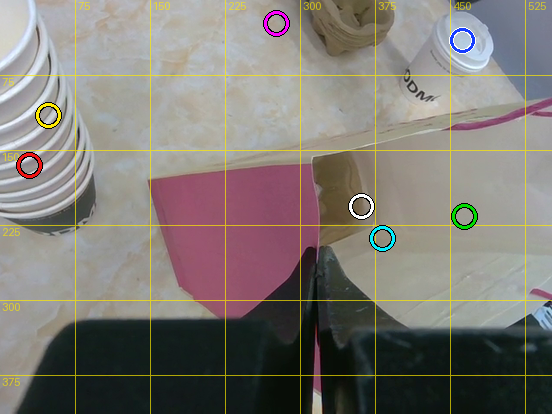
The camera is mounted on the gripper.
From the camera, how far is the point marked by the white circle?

42.3 cm.

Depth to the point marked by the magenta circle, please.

53.9 cm.

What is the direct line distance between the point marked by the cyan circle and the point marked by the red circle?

29.9 cm.

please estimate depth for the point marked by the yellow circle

21.3 cm.

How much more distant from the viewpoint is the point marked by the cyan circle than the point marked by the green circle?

7.5 cm.

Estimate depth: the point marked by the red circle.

22.8 cm.

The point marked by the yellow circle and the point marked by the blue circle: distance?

47.3 cm.

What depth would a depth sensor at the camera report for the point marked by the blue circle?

46.1 cm.

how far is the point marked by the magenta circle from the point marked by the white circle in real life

30.4 cm.

